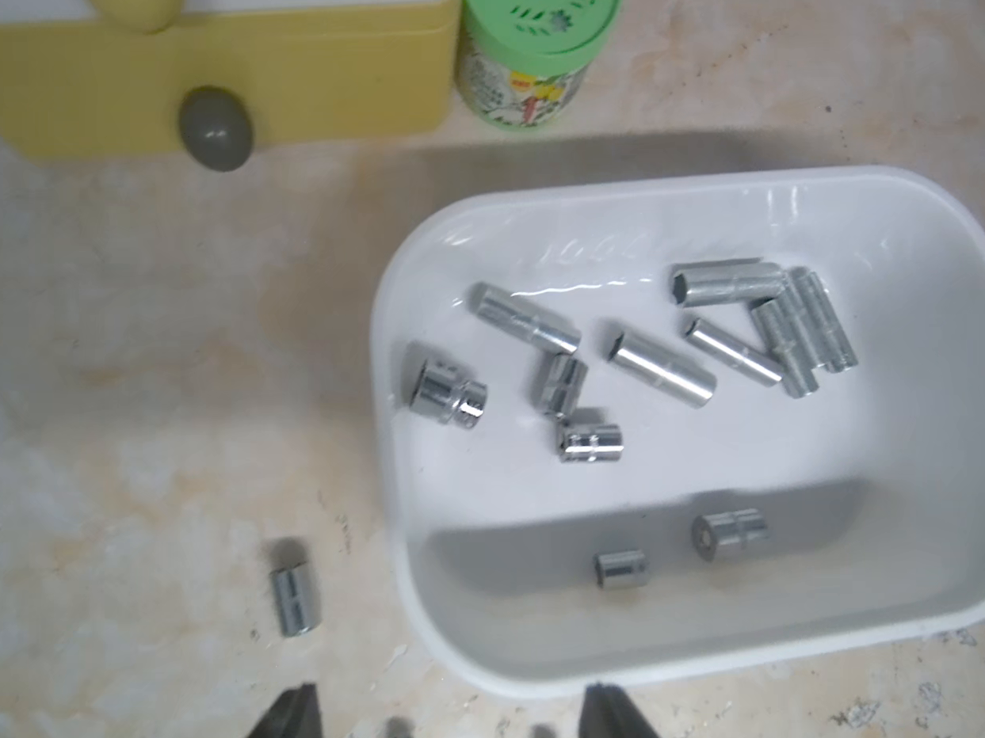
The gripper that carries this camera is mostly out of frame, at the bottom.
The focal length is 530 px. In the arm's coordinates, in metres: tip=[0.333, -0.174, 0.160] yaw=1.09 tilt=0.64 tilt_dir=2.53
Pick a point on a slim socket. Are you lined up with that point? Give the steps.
Slim socket: pixel (640, 358)
Going straight down, the gripper lands at: (439, 615)
Gap right in the picture ≈ 0.095 m
Gap up in the picture ≈ 0.097 m
Picture right, in the arm's axes = (cos(yaw), sin(yaw)) = (cos(1.09), sin(1.09)) = (0.462, 0.887)
Picture up, in the arm's axes = (-sin(yaw), cos(yaw)) = (-0.887, 0.462)
Move = gap right · picture right + gap up · picture up = 0.095 · (0.462, 0.887) + 0.097 · (-0.887, 0.462) = (-0.042, 0.129) m
New position = tip + move = (0.333, -0.174) + (-0.042, 0.129) = (0.291, -0.045) m
Distance to move = √((-0.042)² + 0.129²) = 0.136 m
Lined up (within 0.02 m)? 0.136 ≥ 0.02, so no
